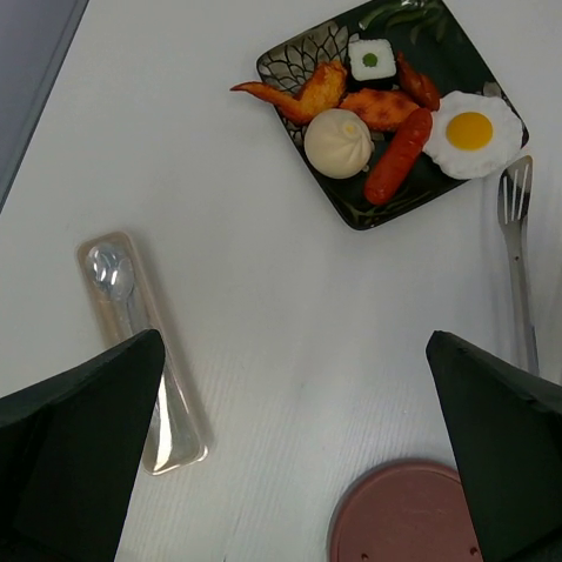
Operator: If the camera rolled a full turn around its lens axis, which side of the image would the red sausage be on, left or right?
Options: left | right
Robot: right
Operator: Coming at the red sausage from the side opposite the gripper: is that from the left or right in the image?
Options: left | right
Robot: right
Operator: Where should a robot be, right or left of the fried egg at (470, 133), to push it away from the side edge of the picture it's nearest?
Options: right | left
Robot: right
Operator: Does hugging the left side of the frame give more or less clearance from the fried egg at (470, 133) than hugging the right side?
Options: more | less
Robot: more
